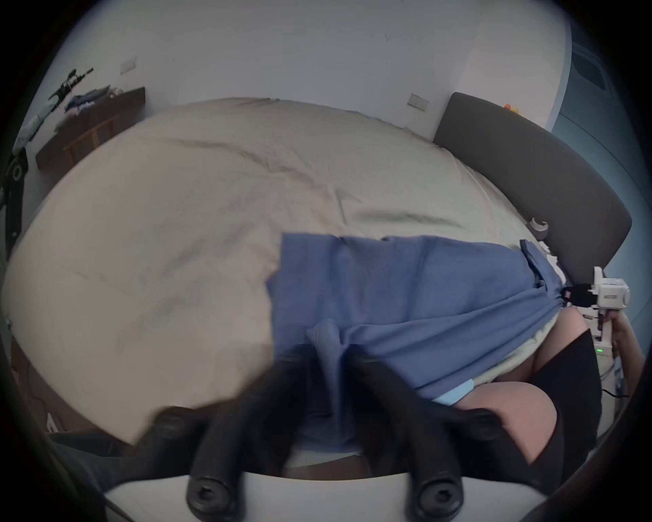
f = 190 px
what depth is the point at [251, 271] at 15.3 cm
The point at [371, 139] or the point at [277, 193], farther from camera? the point at [371, 139]
how far between the point at [251, 271] and the point at [406, 135] 115.4 cm
Quick one: the point at [406, 135] or the point at [423, 219], which is farther out from the camera? the point at [406, 135]
